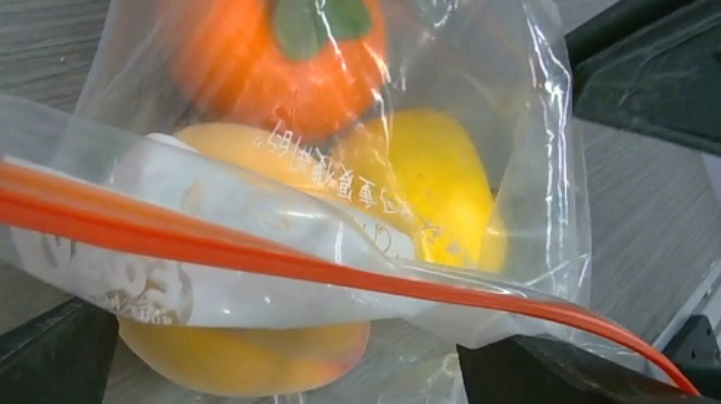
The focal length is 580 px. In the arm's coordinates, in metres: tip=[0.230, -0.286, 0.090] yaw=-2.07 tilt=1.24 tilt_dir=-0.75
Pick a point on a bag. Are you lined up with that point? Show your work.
Bag: at (303, 34)
Spot straight below the gripper: (164, 330)
Gap right in the image ≈ 0.014 m
Gap up in the image ≈ 0.092 m
Image right, in the arm's axes = (cos(yaw), sin(yaw)) = (cos(-2.07), sin(-2.07)) = (-0.479, -0.878)
Image up, in the arm's axes = (-sin(yaw), cos(yaw)) = (0.878, -0.479)
Move = gap right × image right + gap up × image up = 0.014 × (-0.479, -0.878) + 0.092 × (0.878, -0.479) = (0.074, -0.056) m
Target = tip + move = (0.230, -0.286) + (0.074, -0.056) = (0.304, -0.342) m
Distance to move = √(0.074² + (-0.056)²) = 0.093 m
Lined up (within 0.02 m)? 0.093 ≥ 0.02, so no
